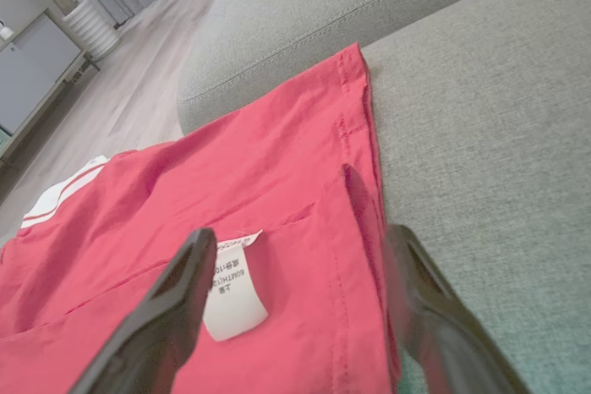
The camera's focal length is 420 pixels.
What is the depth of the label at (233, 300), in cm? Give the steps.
Actual size ≈ 3.7 cm
Endpoints: (228, 241), (237, 335)
Apparent size = √((237 - 228)² + (335 - 241)²) = 94 px
Depth = focal length × actual size / apparent size = 420 × 3.7 / 94 = 16.5 cm
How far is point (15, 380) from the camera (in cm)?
22.7
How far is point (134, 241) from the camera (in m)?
0.259
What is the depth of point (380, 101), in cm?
23.9
